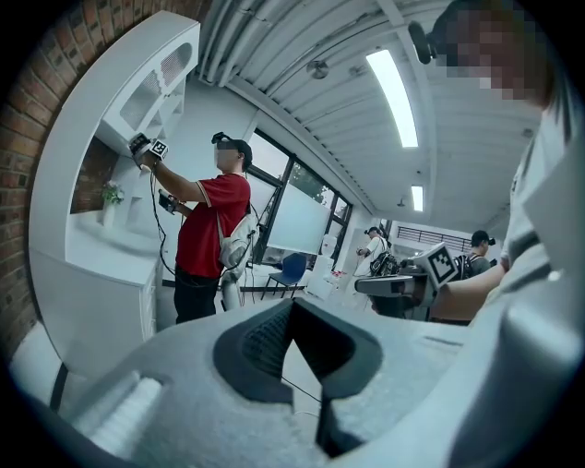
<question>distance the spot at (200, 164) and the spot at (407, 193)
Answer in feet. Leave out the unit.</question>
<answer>13.3</answer>
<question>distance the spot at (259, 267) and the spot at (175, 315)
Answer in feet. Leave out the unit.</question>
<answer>4.9</answer>
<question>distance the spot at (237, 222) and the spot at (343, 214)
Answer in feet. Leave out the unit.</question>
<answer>12.1</answer>
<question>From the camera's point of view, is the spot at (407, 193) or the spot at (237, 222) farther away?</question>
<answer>spot at (407, 193)</answer>
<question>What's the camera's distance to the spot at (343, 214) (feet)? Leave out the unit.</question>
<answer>12.9</answer>
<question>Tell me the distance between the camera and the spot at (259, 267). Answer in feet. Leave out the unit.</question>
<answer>7.8</answer>
